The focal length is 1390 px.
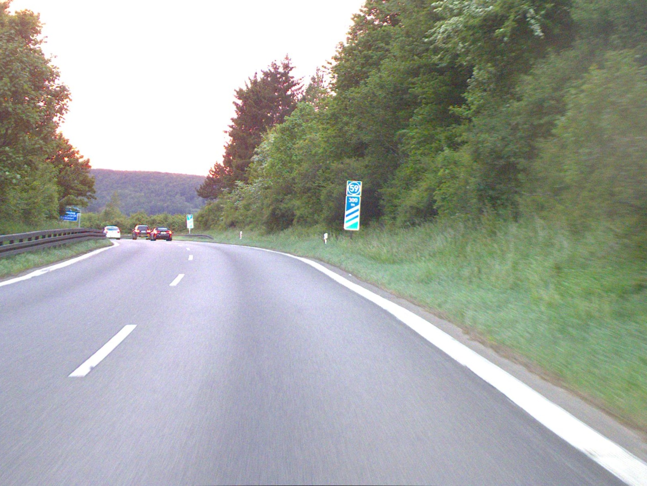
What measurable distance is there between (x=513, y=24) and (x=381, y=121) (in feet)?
97.4

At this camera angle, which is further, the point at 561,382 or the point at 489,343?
the point at 489,343

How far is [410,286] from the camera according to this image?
2655cm

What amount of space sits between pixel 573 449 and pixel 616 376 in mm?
2688

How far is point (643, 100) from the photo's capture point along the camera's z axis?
94.2 ft

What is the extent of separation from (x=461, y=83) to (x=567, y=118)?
21269mm

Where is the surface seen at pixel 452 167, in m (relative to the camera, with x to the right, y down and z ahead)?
(4.51, -2.64, 48.53)

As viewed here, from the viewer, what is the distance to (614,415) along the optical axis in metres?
10.9

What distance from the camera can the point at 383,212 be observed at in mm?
72646

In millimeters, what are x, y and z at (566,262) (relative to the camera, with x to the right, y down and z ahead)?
(3758, 304, 21435)

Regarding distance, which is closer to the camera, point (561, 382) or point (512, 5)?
point (561, 382)

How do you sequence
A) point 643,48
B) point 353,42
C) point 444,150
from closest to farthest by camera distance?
point 643,48, point 444,150, point 353,42

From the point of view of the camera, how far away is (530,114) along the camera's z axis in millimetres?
37226

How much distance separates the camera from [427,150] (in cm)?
5779

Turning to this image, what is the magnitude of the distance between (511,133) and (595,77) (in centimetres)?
268

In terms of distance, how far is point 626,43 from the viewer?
35.0 metres

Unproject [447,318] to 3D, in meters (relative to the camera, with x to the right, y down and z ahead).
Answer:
(1.81, 1.09, 20.29)

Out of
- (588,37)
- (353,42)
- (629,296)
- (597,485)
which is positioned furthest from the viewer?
(353,42)

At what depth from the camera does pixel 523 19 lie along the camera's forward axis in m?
36.8

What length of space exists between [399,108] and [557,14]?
89.7 feet

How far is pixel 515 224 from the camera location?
35.3 meters

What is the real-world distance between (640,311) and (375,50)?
59316mm

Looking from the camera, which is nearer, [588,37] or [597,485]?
[597,485]
